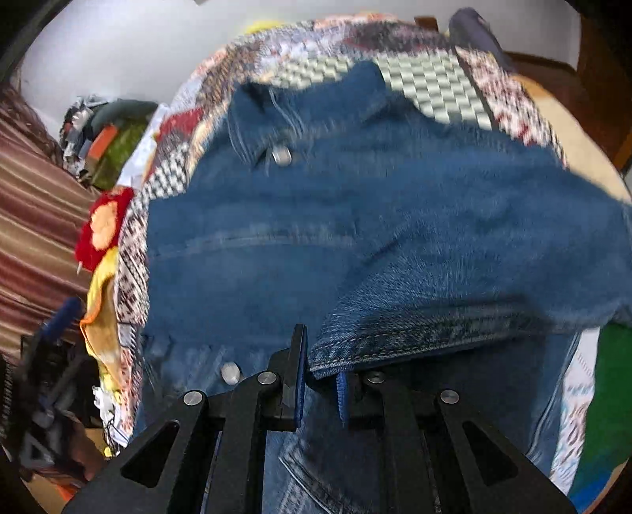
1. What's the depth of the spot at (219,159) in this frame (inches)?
9.9 inches
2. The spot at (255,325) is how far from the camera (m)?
0.182 metres
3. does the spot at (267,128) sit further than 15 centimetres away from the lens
Yes
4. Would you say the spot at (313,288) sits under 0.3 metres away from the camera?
Yes
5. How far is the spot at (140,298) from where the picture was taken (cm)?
36.9 centimetres
